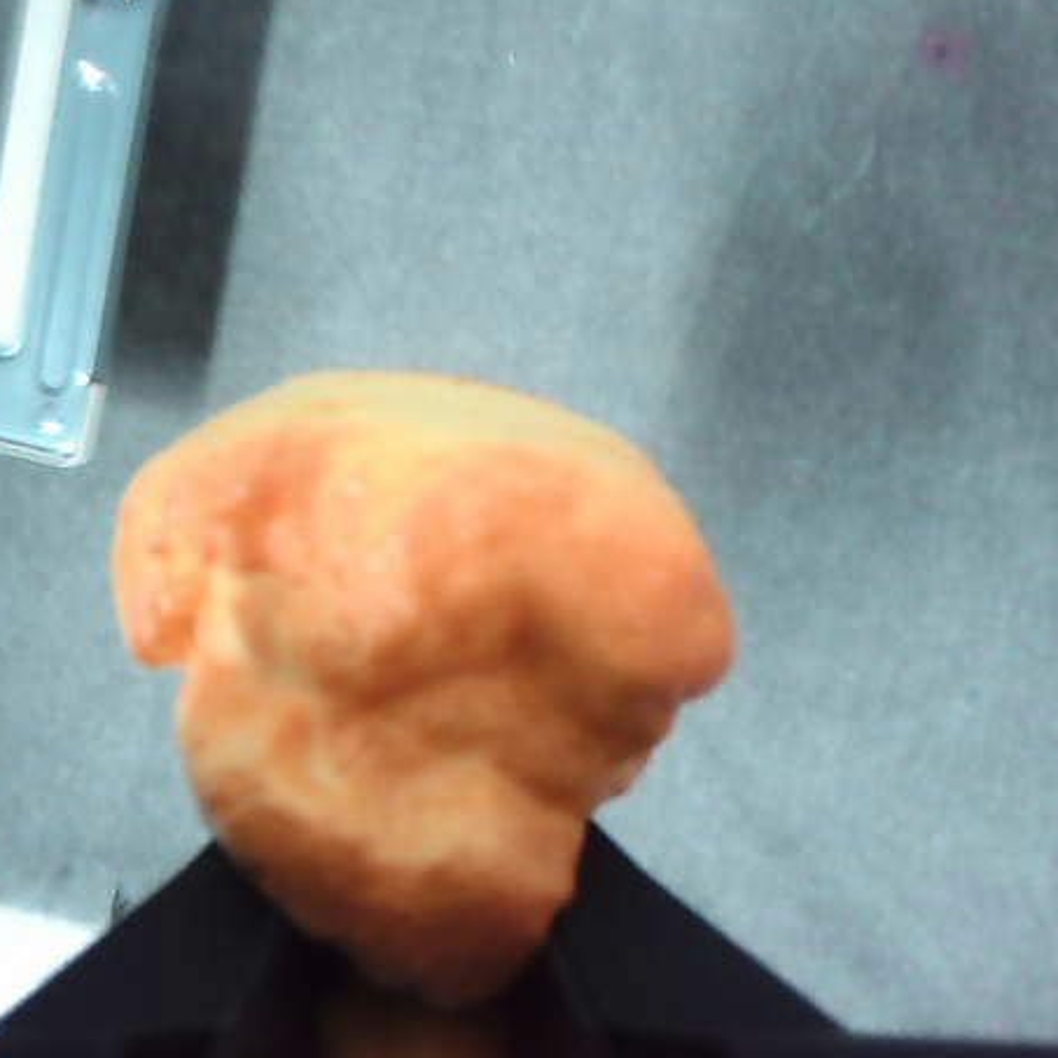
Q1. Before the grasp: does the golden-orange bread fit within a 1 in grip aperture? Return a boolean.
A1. False

